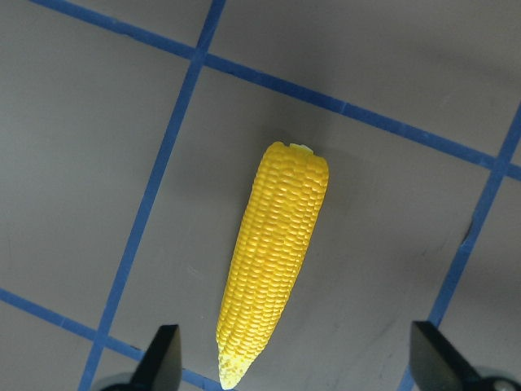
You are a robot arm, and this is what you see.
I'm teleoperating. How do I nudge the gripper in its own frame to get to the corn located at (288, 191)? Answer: 0.4 centimeters to the right / 5.2 centimeters up / 8.6 centimeters forward
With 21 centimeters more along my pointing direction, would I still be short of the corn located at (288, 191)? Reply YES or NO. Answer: NO
